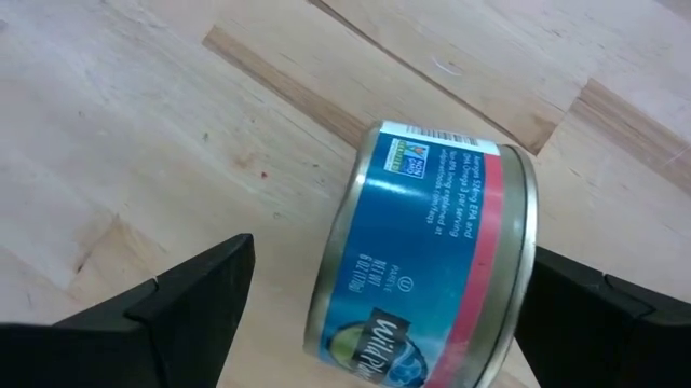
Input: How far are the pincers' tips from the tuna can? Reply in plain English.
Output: Around 3.2 centimetres, I'd say.
